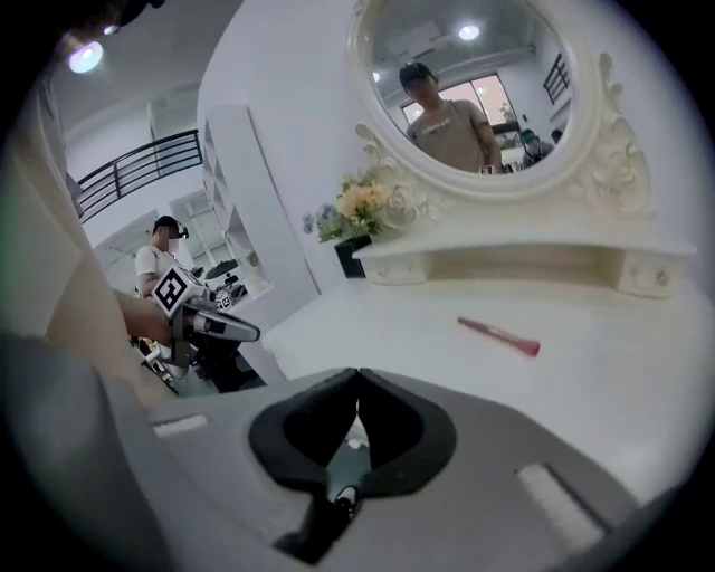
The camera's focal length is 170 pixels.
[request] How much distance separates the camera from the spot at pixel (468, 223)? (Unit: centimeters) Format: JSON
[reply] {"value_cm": 33.3}
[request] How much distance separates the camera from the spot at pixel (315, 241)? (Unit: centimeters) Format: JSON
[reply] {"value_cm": 84.2}
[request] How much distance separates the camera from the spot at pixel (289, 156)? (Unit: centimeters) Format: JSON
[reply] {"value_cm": 63.1}
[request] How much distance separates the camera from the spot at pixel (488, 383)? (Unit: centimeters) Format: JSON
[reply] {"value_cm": 13.7}
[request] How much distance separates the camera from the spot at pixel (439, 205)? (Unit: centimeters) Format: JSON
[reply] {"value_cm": 36.0}
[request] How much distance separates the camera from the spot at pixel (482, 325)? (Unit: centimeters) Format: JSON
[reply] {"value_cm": 20.3}
